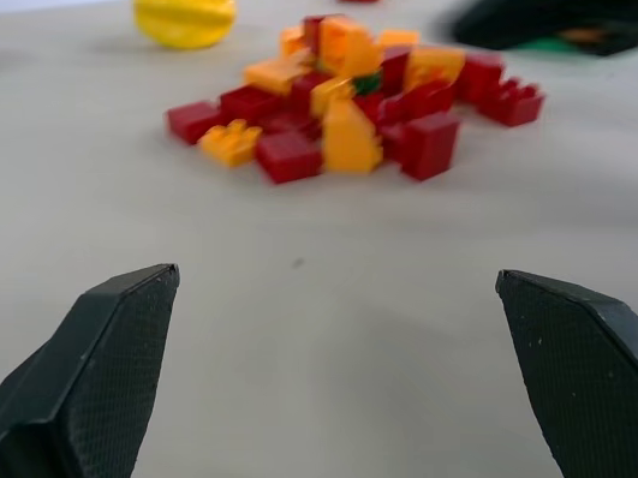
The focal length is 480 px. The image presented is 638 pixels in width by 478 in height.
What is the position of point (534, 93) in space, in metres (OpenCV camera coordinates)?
(0.146, -0.100, 0.327)

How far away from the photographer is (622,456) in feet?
0.210

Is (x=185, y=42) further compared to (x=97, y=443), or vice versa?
(x=185, y=42)

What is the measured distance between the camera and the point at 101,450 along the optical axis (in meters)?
0.063

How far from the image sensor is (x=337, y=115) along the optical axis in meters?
0.261

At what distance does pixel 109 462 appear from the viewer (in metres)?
0.065

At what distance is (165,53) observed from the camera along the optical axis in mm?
455

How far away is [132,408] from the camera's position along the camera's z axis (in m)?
0.073

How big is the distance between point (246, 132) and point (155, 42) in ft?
0.914

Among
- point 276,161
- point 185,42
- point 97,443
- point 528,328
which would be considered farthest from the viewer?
point 185,42

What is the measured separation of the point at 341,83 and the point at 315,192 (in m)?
0.087

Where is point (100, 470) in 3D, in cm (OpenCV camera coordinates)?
(-3.0, 3.2, 6.3)

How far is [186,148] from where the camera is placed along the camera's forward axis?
0.292 m

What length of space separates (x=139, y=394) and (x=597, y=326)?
0.238 ft

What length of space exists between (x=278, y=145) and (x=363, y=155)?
47 mm

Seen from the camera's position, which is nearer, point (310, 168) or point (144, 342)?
point (144, 342)

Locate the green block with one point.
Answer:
(367, 82)

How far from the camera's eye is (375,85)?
318 millimetres
